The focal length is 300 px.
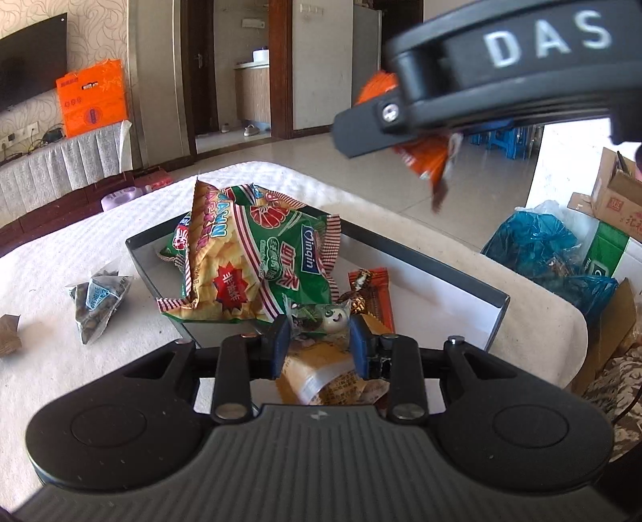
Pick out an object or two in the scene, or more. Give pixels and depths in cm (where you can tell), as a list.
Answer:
- orange bar (373, 293)
- dark-walled box (498, 309)
- blue plastic bag (550, 249): 64.7 cm
- small panda-print packet (321, 315): 14.3 cm
- yellow cracker bag (213, 261): 16.5 cm
- yellow pack (321, 374)

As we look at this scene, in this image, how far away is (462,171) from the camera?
81.06 inches

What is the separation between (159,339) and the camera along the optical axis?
20.8cm

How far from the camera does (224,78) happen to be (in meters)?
3.06

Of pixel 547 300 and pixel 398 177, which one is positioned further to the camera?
pixel 398 177

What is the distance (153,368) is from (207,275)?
0.09 meters

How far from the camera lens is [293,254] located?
0.20 meters

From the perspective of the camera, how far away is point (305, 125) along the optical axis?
2755 millimetres

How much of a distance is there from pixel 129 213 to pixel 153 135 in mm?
1863

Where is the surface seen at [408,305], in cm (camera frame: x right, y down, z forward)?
(7.1, 4.5, 23.7)

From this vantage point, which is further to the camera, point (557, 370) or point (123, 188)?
point (123, 188)

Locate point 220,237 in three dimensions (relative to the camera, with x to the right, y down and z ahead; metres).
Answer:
(-0.060, -0.008, 0.170)

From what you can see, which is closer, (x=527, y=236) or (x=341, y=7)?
(x=527, y=236)

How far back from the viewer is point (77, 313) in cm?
19.8

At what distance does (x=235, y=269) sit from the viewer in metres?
0.17

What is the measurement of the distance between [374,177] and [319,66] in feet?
5.09

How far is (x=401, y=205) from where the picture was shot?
4.864ft

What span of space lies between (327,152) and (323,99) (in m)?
0.86
